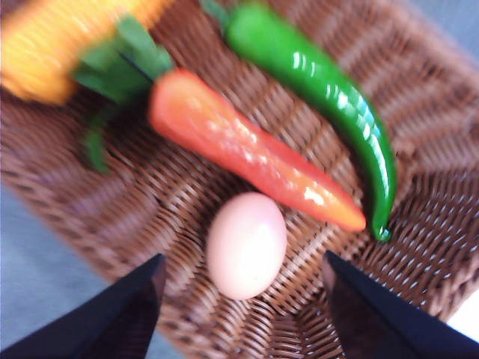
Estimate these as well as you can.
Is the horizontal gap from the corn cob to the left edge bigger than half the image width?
No
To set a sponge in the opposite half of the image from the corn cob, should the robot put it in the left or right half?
Right
